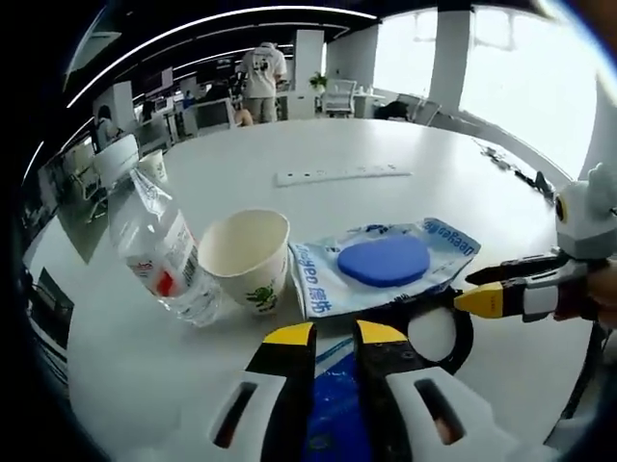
distance from camera to the desk at pixel (318, 154): 47 centimetres.
